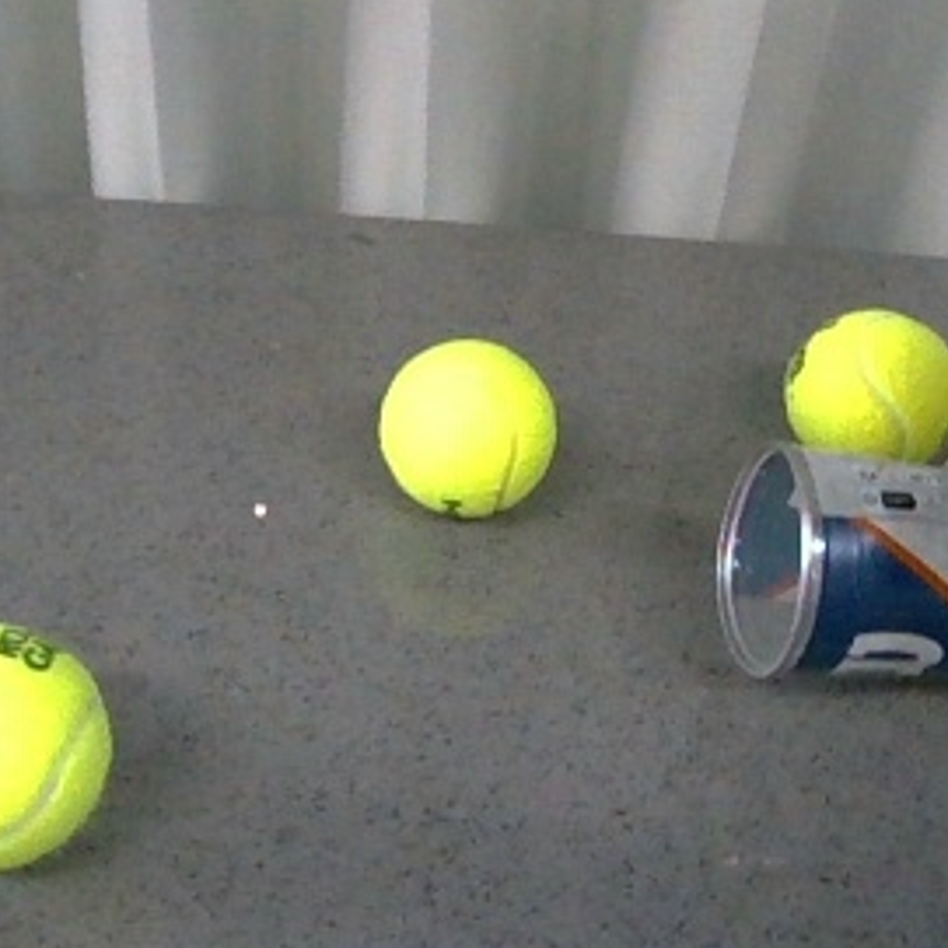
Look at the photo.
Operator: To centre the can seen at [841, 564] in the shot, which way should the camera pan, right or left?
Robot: right
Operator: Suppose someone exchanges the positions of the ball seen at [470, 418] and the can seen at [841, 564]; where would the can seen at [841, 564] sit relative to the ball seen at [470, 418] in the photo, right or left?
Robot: left
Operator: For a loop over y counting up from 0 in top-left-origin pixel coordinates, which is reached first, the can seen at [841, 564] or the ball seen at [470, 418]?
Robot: the ball
